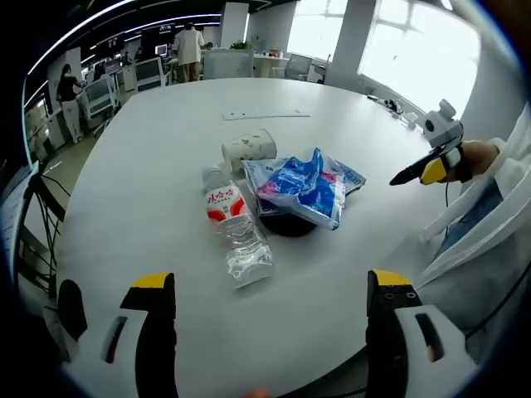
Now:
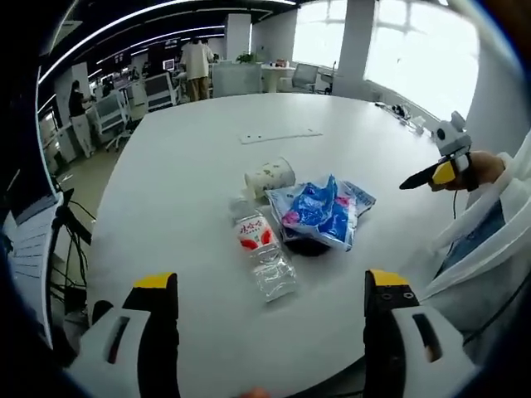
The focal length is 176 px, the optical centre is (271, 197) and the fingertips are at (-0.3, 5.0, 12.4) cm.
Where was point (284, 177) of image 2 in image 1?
[264, 148]
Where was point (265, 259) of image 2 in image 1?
[234, 234]
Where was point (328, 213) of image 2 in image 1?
[311, 184]
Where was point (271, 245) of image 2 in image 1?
[242, 218]
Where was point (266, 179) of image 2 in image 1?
[244, 149]
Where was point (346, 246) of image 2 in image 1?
[332, 223]
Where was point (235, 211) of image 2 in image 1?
[207, 181]
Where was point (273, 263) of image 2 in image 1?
[244, 239]
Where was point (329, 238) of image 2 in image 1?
[312, 211]
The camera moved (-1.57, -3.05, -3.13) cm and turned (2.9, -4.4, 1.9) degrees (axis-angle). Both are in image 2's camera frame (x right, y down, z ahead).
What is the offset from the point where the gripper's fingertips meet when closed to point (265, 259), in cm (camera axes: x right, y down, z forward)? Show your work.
In image 1: (234, 234)
Lens distortion: too large to triangulate
Depth by eye: about 21.3 cm
Right of the camera: about -0.7 cm
Down from the camera: about 8.0 cm
Offset = (right, down, depth) - fingertips = (-0.7, 8.0, 21.3) - (-0.3, 5.0, 12.4) = (-0.4, 3.0, 8.9) cm
Would the fingertips close on that exact spot? no
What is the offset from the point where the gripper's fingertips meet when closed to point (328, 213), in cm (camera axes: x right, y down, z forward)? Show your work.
In image 1: (311, 184)
Lens distortion: small
Without the rotation = (311, 184) rotated by (-2.9, 4.4, -1.9) degrees = (325, 191)
Shift in y = 191 - 213 = -22 px
Pixels from centre = 191 - 197 = -6 px
Depth = (focal length * move down - pixels from centre * move ahead) / shift = (176 * (-3.05) - (-6) * (-3.13)) / (-22) = (-536.8 - 18.78) / (-22) = -555.58 / (-22) = 25.3 cm
Right of the camera: about 8.5 cm
Down from the camera: about 2.4 cm
Offset = (right, down, depth) - fingertips = (8.5, 2.4, 25.3) - (-0.3, 5.0, 12.4) = (8.8, -2.6, 12.9) cm
Would the fingertips close on that exact spot? no
